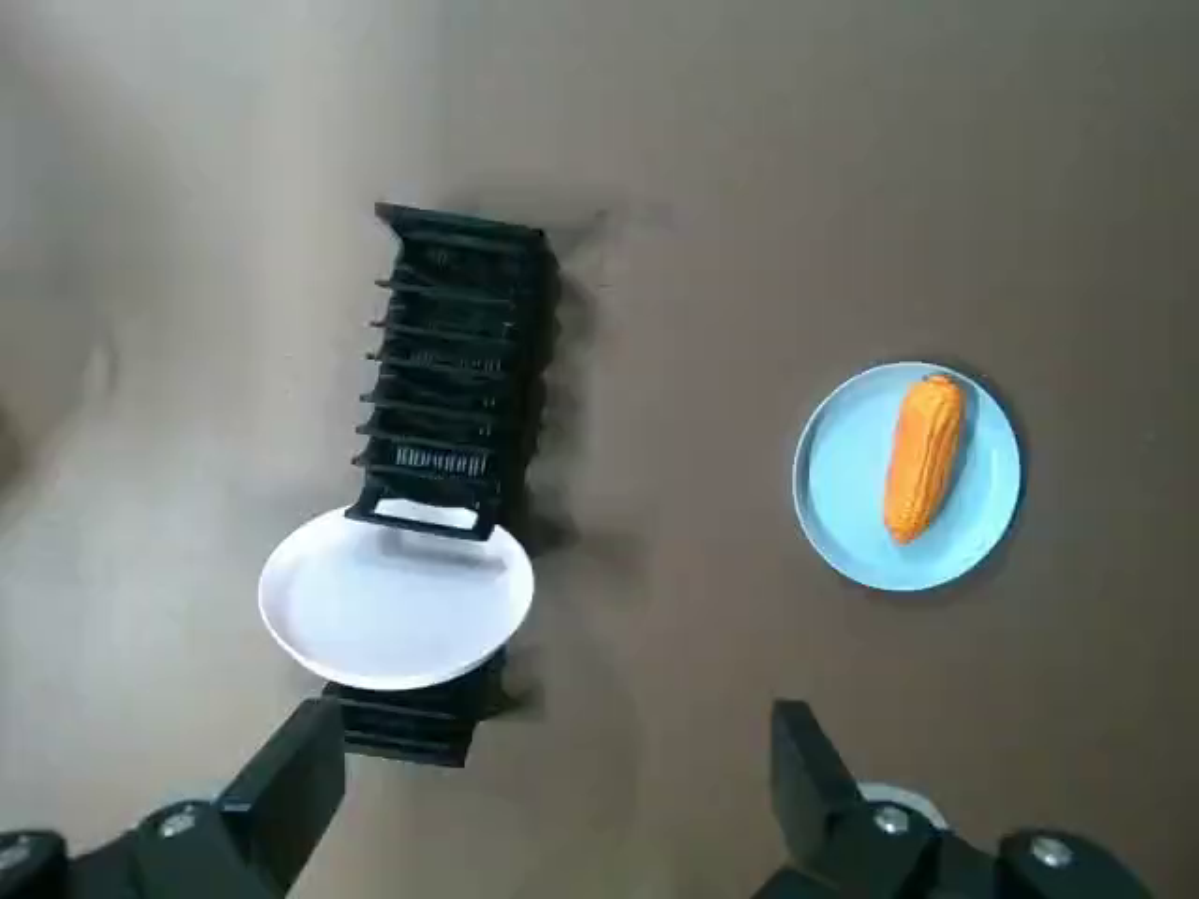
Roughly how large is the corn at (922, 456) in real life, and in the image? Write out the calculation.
Real span ≈ 13.2 cm
Edge pixels: (907, 542), (937, 376)
Span in the image = √((937 - 907)² + (542 - 376)²) = 169 px
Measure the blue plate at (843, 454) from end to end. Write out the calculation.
Real span ≈ 18.6 cm
Edge pixels: (906, 362), (906, 590)
Span in the image = 590 - 362 = 228 px
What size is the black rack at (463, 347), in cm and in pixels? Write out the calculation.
Real span ≈ 23.0 cm
Edge pixels: (439, 531), (468, 218)
Span in the image = √((468 - 439)² + (531 - 218)²) = 314 px
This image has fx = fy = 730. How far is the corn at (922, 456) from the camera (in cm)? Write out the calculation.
Distance from the camera = focal length × real span / span in the image = 730 × 13.2 / 169 = 57.0 cm
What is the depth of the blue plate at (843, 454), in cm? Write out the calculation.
Distance from the camera = focal length × real span / span in the image = 730 × 18.6 / 228 = 59.6 cm
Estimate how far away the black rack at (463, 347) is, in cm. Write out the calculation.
Distance from the camera = focal length × real span / span in the image = 730 × 23.0 / 314 = 53.5 cm
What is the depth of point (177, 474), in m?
0.589
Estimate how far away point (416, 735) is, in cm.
54.5
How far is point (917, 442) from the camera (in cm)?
55.6
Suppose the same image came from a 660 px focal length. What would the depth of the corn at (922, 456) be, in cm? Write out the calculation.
Distance from the camera = focal length × real span / span in the image = 660 × 13.2 / 169 = 51.6 cm
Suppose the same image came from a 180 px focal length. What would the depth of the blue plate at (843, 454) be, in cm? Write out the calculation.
Distance from the camera = focal length × real span / span in the image = 180 × 18.6 / 228 = 14.7 cm
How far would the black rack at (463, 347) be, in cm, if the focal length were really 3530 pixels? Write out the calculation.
Distance from the camera = focal length × real span / span in the image = 3530 × 23.0 / 314 = 258.6 cm
